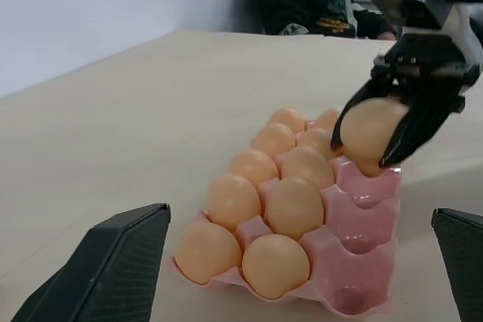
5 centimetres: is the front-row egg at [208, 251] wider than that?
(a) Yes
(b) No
b
